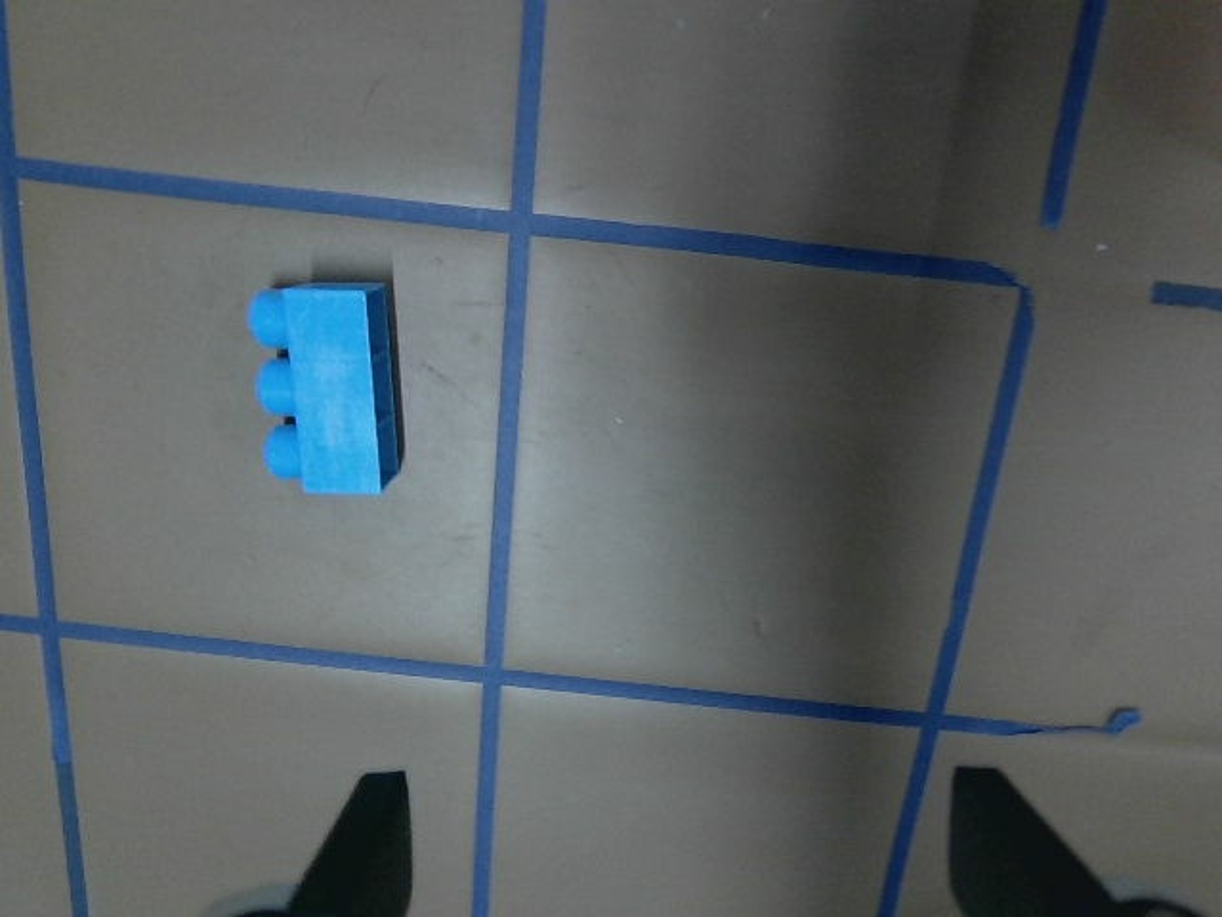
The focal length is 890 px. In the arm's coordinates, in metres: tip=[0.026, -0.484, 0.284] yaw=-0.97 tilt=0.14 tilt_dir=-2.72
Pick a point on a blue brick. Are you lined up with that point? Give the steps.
Blue brick: at (333, 383)
Spot straight below the gripper: (658, 432)
Offset right in the image ≈ -0.148 m
Offset up in the image ≈ 0.034 m
Image right, in the arm's axes = (cos(yaw), sin(yaw)) = (cos(-0.97), sin(-0.97)) = (0.565, -0.825)
Image up, in the arm's axes = (-sin(yaw), cos(yaw)) = (0.825, 0.565)
Move = offset right * image right + offset up * image up = -0.148 * (0.565, -0.825) + 0.034 * (0.825, 0.565) = (-0.056, 0.141) m
Goal = tip + move = (0.026, -0.484) + (-0.056, 0.141) = (-0.030, -0.343) m
Distance to move = sqrt((-0.056)^2 + 0.141^2) = 0.152 m
Lined up (within 0.02 m)? 0.152 >= 0.02, so no
